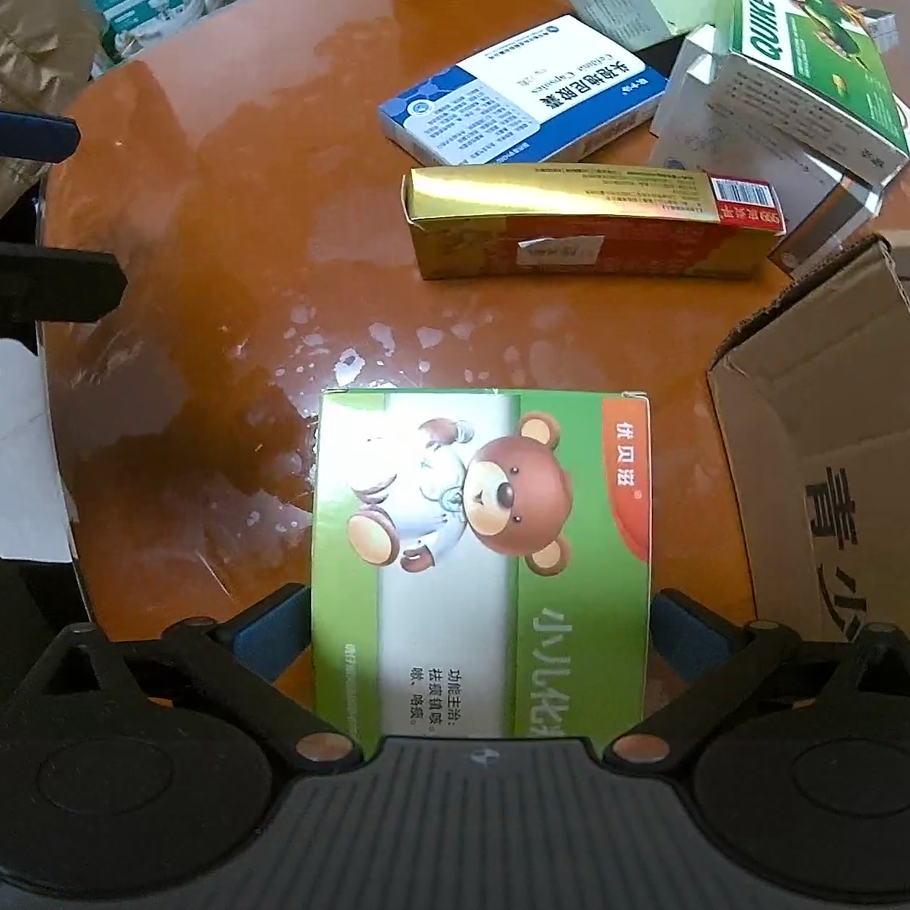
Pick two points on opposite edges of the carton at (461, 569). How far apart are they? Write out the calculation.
Physical span ≈ 7.5 cm
Edge pixels: (312, 568), (649, 571)
Span in pixels = √((649 − 312)² + (571 − 568)²) = 337 px
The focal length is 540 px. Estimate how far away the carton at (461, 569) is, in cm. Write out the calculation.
Distance = focal length × physical span ÷ span in pixels = 540 × 7.5 ÷ 337 = 12.0 cm
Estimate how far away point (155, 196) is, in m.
0.21
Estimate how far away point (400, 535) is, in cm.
11.2
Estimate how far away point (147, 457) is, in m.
0.20
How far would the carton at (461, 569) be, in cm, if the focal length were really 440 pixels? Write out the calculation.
Distance = focal length × physical span ÷ span in pixels = 440 × 7.5 ÷ 337 = 9.8 cm
